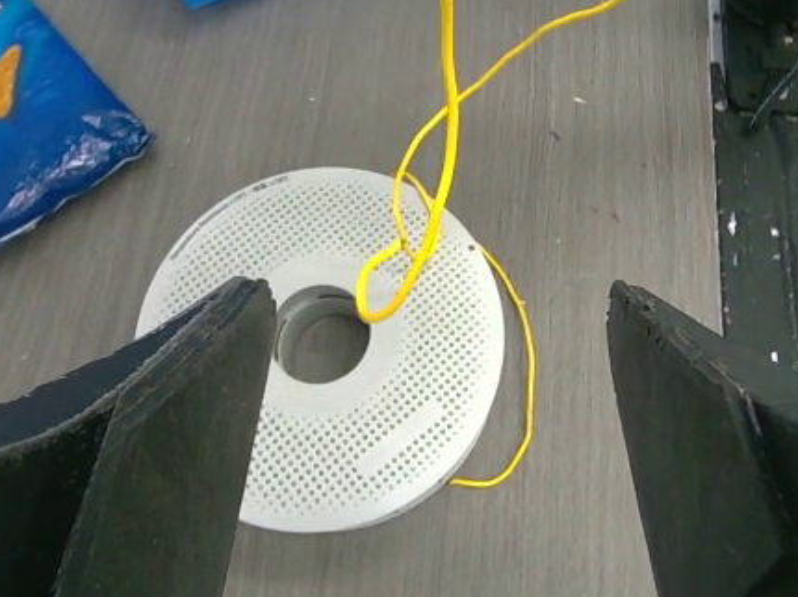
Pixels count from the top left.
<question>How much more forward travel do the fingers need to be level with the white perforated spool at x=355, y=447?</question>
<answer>0.062m along the approach axis.</answer>
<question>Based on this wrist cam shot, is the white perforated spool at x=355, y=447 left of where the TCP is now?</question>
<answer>yes</answer>
